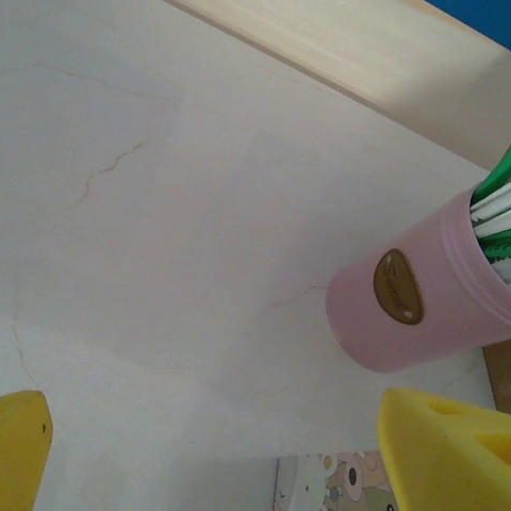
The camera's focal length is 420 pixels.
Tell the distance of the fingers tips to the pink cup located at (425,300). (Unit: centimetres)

~24.3 cm.

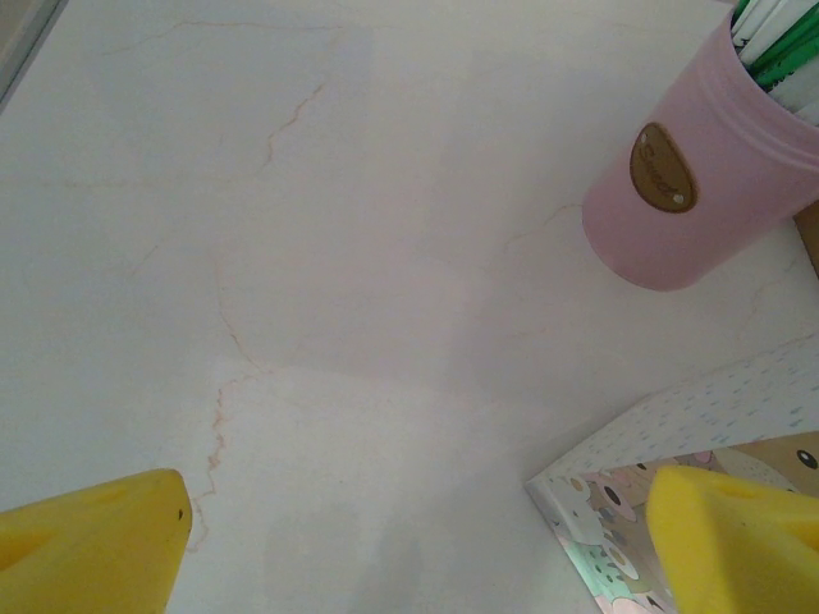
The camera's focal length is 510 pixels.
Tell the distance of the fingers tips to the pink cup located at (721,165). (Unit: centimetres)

~25.1 cm.

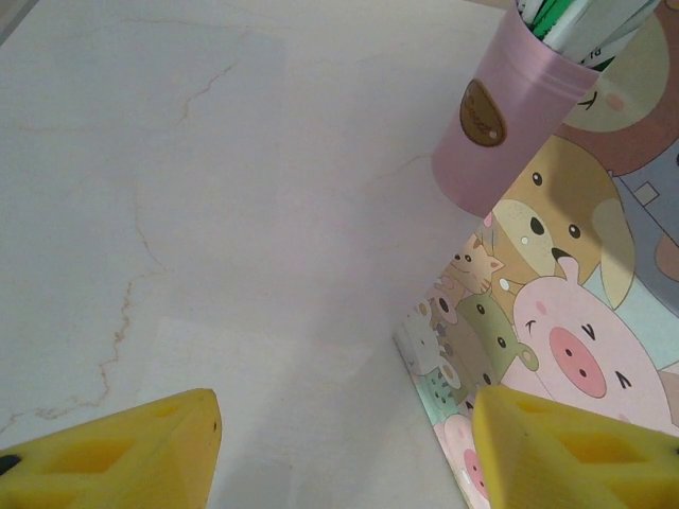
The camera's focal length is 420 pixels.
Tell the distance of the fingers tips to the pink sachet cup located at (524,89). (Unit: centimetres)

~25.6 cm.

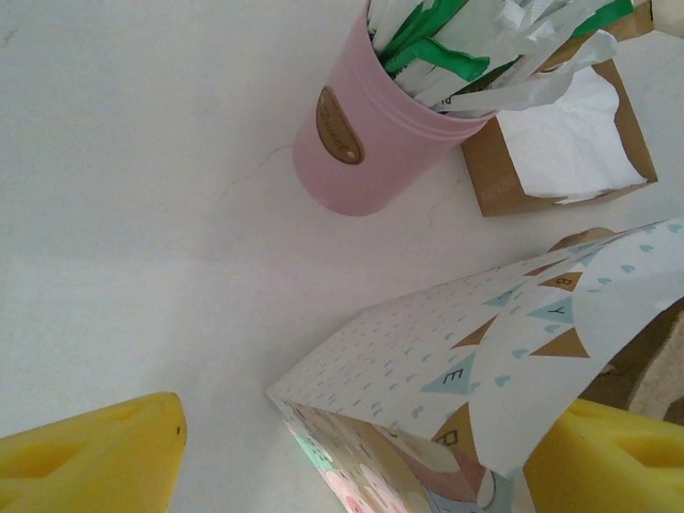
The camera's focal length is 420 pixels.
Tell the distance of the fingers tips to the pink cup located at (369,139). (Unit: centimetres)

~20.6 cm.

